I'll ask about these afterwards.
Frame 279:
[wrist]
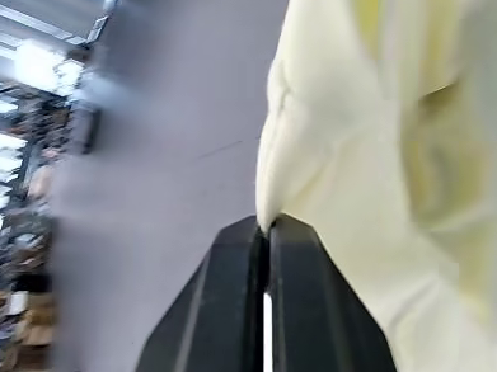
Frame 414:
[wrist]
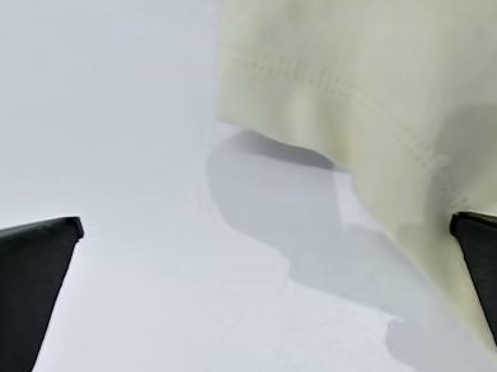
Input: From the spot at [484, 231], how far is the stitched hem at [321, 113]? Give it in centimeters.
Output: 5.2 cm
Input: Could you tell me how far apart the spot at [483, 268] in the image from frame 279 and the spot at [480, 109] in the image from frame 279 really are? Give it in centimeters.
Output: 11.6 cm
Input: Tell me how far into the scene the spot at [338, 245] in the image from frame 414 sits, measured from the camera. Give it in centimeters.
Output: 12.2 cm
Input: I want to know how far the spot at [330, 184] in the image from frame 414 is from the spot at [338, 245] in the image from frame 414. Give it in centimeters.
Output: 2.0 cm
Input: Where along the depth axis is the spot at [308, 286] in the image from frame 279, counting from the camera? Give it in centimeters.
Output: 6.4 cm
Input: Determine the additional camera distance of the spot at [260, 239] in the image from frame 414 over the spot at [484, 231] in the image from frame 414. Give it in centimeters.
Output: 5.7 cm
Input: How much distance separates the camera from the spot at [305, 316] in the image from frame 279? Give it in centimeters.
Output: 5.9 cm
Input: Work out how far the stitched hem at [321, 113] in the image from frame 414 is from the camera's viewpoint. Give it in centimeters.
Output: 10.7 cm
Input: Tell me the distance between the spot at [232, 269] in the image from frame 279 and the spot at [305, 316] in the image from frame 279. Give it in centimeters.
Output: 1.7 cm
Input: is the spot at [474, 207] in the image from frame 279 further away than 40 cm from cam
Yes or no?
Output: No
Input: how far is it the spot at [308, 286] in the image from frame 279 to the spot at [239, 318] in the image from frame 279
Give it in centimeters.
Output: 1.3 cm
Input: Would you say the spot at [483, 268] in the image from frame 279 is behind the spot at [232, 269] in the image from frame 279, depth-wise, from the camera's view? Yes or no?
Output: Yes
